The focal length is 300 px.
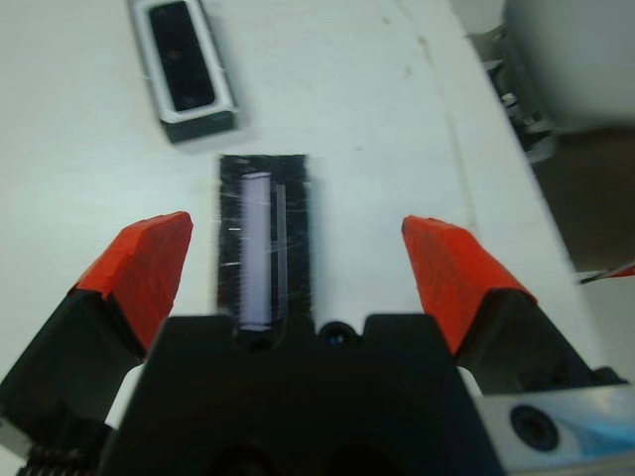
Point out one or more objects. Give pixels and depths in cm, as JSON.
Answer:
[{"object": "lid", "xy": [265, 239], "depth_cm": 16.5}]

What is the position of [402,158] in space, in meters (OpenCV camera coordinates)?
(0.075, -0.066, 0.216)

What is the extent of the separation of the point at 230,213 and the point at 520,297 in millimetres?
138

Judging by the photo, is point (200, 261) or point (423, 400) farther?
point (200, 261)

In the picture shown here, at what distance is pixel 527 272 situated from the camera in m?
0.203

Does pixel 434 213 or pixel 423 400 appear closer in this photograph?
pixel 423 400

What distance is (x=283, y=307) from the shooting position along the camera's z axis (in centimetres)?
15.5

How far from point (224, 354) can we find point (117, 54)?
0.864ft

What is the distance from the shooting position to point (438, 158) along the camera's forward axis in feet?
0.713

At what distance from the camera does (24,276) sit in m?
0.178

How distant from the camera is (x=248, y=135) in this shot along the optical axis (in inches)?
8.32

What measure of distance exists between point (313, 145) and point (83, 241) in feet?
0.535

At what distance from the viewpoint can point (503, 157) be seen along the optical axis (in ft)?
0.724

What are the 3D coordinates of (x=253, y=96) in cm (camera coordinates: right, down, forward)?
(-3.3, -11.2, 21.9)

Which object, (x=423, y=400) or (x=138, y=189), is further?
(x=138, y=189)

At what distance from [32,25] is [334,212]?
0.275 meters

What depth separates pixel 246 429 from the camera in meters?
0.043

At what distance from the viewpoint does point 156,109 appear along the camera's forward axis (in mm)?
195
